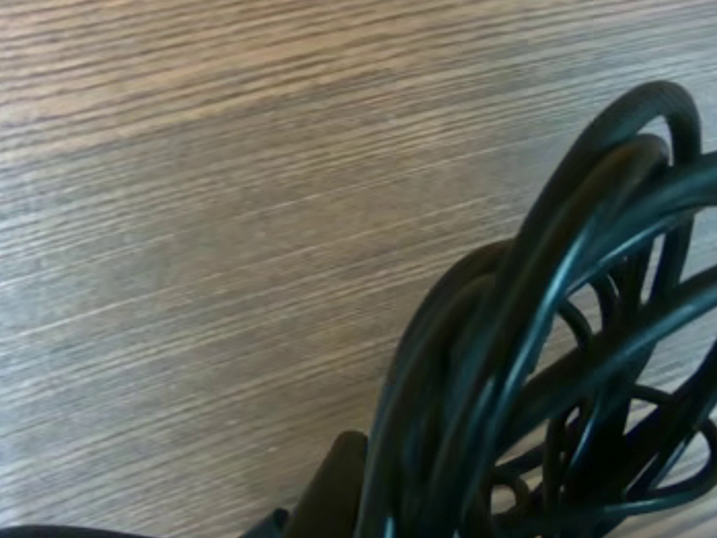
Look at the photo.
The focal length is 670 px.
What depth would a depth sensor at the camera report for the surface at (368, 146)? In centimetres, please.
20.4cm
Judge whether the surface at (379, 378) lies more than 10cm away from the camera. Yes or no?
Yes
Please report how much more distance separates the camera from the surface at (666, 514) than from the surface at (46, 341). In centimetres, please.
4.4cm
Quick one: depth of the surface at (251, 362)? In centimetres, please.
20.4cm
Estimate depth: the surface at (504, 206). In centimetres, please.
21.4cm
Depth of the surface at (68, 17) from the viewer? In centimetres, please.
18.5cm
